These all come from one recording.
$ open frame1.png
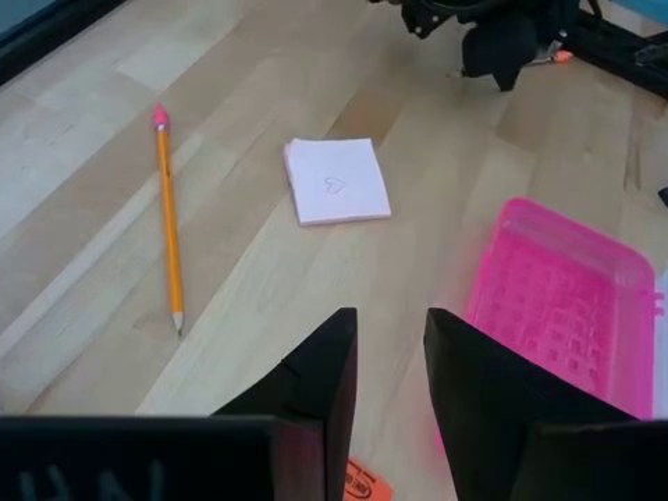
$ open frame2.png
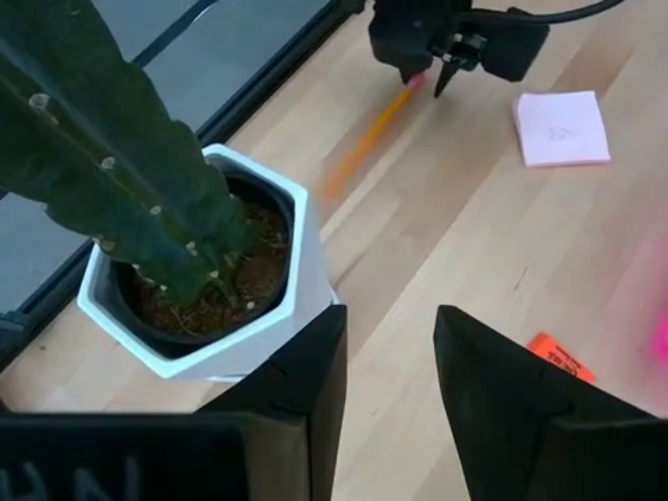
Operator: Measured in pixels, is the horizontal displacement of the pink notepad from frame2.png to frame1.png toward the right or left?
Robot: left
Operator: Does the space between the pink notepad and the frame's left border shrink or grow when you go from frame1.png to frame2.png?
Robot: grow
